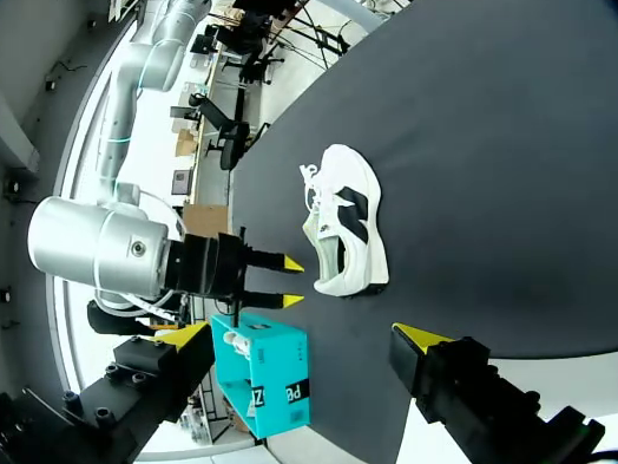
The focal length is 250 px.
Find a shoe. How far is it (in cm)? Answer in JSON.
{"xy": [346, 234], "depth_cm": 38.5}
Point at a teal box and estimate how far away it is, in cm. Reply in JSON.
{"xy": [270, 376], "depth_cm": 51.6}
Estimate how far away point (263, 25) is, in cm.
290.9
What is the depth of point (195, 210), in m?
2.471
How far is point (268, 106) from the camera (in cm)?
292.2
